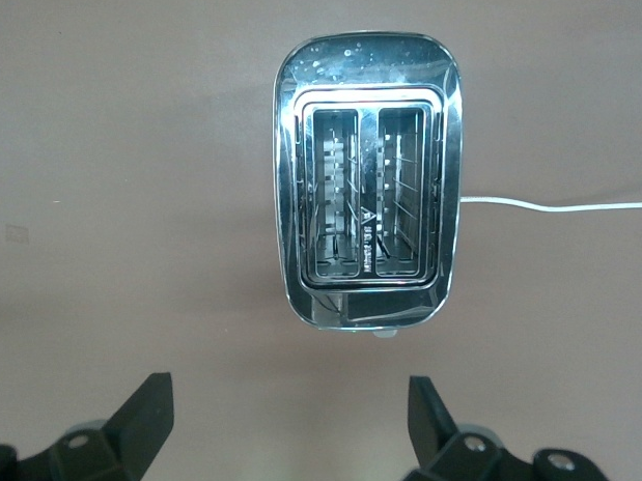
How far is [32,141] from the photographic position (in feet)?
1.636

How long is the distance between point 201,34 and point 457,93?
1.054 ft

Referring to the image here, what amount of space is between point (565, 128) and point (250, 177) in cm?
39.8

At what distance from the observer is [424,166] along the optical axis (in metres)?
0.333

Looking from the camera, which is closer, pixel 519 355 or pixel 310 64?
pixel 310 64

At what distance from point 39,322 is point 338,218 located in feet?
1.465

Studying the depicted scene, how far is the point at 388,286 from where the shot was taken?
1.148ft

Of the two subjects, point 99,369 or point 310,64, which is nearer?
point 310,64

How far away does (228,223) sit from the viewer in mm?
523

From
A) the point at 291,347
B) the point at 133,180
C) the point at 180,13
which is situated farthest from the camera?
the point at 291,347

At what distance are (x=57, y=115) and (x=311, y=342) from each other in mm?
438

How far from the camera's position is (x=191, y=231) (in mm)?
525

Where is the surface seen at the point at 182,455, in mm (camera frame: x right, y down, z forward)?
(-213, 329, 610)

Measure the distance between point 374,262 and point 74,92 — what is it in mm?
425

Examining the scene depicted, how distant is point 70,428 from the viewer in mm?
598

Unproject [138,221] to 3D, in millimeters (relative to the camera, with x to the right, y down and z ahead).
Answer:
(-238, -25, 522)

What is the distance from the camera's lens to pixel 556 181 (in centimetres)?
50.8

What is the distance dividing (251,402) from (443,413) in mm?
522

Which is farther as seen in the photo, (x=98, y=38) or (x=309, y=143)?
(x=98, y=38)

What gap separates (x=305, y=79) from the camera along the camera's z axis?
0.309m

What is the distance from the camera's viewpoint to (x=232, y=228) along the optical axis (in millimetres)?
524

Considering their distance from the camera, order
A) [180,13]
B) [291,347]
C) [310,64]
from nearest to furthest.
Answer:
[310,64]
[180,13]
[291,347]

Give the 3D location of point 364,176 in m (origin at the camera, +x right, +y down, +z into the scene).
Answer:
(0.036, -0.052, 0.330)
